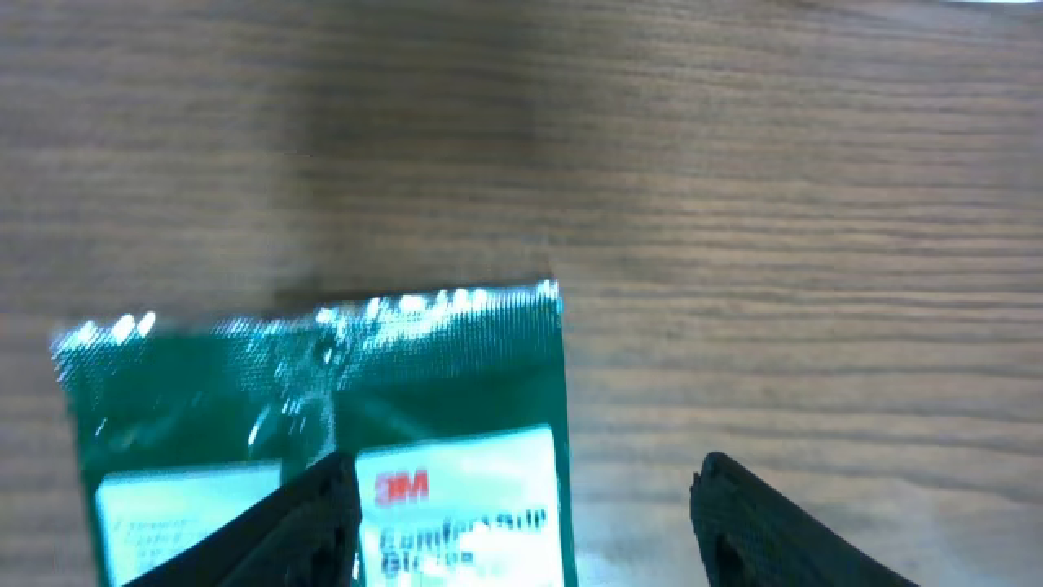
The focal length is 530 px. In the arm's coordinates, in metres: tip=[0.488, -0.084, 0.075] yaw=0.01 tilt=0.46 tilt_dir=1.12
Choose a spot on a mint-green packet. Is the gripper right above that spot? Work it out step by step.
Mint-green packet: pixel (411, 380)
Where the gripper would land: (475, 396)
Gap right in the image: about -0.019 m
Gap up in the image: about 0.005 m
Image right, in the arm's axes = (cos(yaw), sin(yaw)) = (cos(0.01), sin(0.01)) = (1.000, 0.010)
Image up, in the arm's axes = (-sin(yaw), cos(yaw)) = (-0.010, 1.000)
Move = gap right * image right + gap up * image up = -0.019 * (1.000, 0.010) + 0.005 * (-0.010, 1.000) = (-0.019, 0.005) m
Goal = tip + move = (0.488, -0.084) + (-0.019, 0.005) = (0.469, -0.079) m
Distance to move = sqrt((-0.019)^2 + 0.005^2) = 0.01965 m
Lined up (within 0.02 m)? 0.01965 < 0.02, so yes
